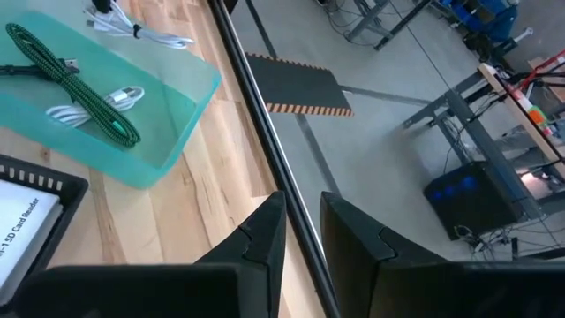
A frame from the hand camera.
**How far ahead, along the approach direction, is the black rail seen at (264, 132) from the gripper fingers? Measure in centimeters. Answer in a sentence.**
The approach-axis offset between the TCP and the black rail seen at (264, 132) is 36.0 cm.

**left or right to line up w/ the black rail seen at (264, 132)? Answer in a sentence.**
The black rail seen at (264, 132) lies to the gripper's left.

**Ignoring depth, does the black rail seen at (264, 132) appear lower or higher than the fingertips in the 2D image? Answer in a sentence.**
The black rail seen at (264, 132) is higher in the 2D image.

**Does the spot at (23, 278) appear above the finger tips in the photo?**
No.

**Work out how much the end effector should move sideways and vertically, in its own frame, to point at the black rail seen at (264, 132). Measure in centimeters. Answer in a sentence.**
The in-plane displacement from the gripper axis to the black rail seen at (264, 132) amounts to 3.7 cm left and 7.1 cm down.

